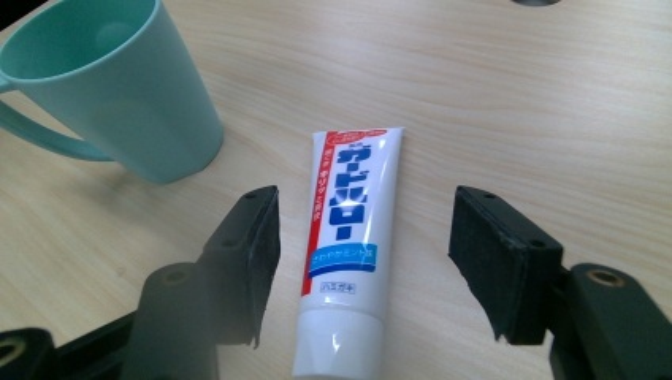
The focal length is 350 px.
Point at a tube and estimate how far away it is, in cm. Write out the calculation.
Position in the image: (341, 244)
Edge pixels: (307, 250), (389, 257)
Apparent span = √((389 − 307)² + (257 − 250)²) = 82 px
Actual span ≈ 4.0 cm
Depth = focal length × actual span ÷ apparent span = 350 × 4.0 ÷ 82 = 17.1 cm
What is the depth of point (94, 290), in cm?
20.7
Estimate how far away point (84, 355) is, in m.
0.060
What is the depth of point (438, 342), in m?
0.165
